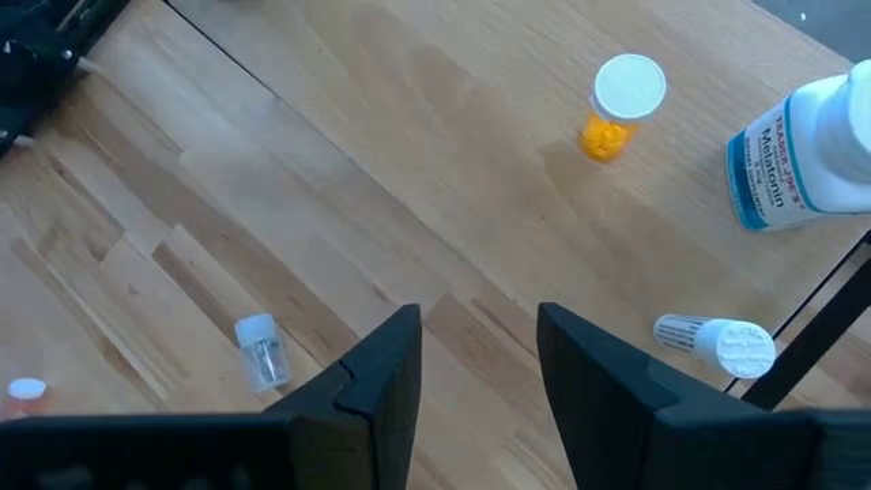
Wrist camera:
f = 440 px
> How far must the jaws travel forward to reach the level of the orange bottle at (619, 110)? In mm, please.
81 millimetres
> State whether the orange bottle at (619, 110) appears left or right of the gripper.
right
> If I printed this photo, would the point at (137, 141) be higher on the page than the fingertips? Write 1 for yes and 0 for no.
1
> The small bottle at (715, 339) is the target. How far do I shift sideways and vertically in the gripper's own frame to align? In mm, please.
right 80 millimetres and down 25 millimetres
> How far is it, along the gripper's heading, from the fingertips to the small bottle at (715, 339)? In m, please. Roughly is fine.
0.03 metres
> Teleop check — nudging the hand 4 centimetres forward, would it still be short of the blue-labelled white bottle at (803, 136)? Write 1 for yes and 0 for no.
1
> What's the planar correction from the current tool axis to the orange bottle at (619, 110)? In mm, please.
right 57 millimetres and up 45 millimetres
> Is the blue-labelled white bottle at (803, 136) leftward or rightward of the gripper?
right
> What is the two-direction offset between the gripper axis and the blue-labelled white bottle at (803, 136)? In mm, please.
right 118 millimetres and up 37 millimetres
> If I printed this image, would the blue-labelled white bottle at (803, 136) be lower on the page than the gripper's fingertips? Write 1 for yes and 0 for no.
0
